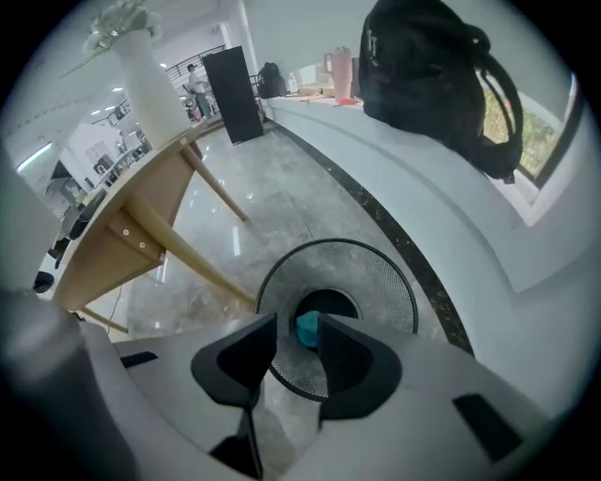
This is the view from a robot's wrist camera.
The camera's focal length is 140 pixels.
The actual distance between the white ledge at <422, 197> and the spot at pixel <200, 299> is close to 825 mm.
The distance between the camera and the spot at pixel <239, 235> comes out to 639 mm.
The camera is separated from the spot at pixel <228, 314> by 448 mm.
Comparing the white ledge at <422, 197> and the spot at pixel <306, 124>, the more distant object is the spot at pixel <306, 124>.
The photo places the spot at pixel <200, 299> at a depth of 491 mm.
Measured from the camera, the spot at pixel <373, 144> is 365 mm away.
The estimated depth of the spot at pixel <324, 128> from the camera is 578 mm.
